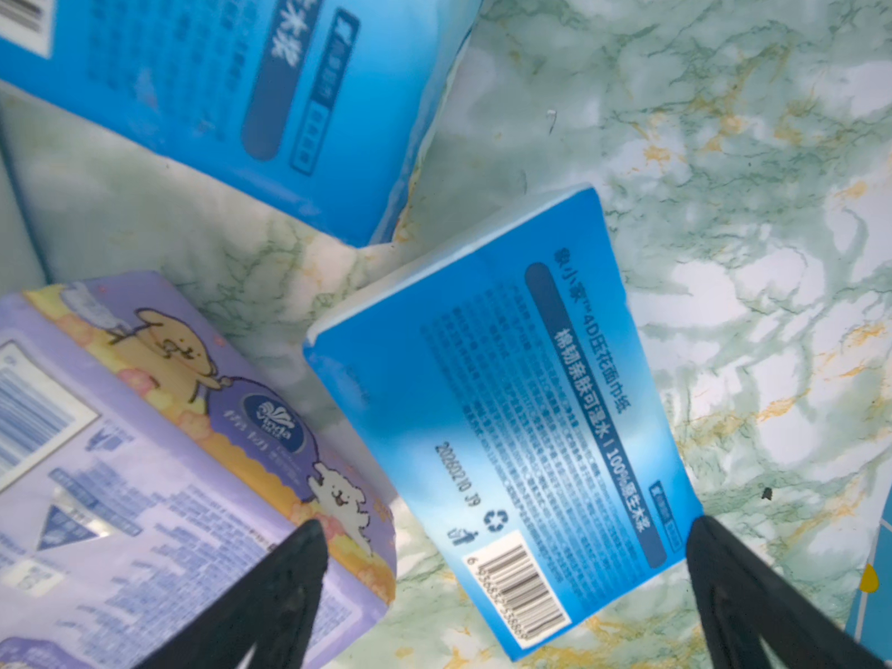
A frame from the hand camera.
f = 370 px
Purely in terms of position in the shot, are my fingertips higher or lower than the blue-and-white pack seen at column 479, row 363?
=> In the shot, the fingertips appear lower than the blue-and-white pack seen at column 479, row 363.
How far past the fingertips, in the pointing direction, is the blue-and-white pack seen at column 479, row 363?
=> That'd be 2.3 cm.
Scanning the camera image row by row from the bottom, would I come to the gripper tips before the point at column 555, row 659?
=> No.
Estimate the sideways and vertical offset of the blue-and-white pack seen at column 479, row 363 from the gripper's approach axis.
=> Move 0.6 cm left and 3.5 cm up.
